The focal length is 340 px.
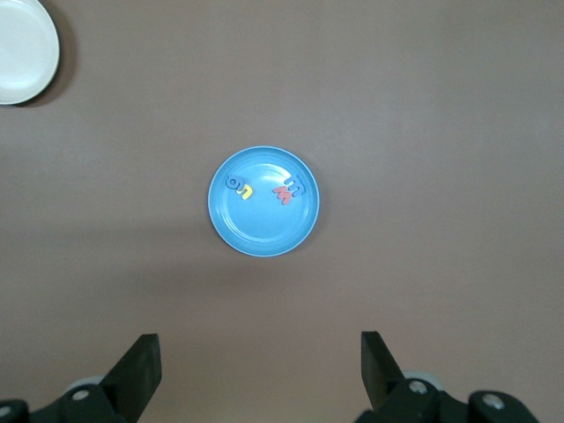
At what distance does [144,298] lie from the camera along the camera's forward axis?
64.5cm

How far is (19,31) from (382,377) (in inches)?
30.52

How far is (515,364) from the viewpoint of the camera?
666 millimetres

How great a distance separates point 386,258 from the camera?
0.641 meters

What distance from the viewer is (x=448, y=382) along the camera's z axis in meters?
0.668

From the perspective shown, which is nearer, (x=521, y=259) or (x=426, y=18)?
(x=426, y=18)

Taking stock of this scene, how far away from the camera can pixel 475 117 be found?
2.019 feet

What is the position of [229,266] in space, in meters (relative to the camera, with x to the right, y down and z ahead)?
(-0.102, 0.101, 0.640)

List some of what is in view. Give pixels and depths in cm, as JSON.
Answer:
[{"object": "blue plate", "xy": [263, 202], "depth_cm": 62.4}]

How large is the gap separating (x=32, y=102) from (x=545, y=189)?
952mm

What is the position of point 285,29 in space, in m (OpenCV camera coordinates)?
(0.004, -0.323, 0.596)

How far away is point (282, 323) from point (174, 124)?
421 mm

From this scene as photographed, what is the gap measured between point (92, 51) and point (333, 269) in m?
0.585

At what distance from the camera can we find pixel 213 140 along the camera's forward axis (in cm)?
61.6

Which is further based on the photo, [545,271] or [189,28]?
[545,271]

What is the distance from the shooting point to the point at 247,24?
595mm

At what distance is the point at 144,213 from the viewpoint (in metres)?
0.628
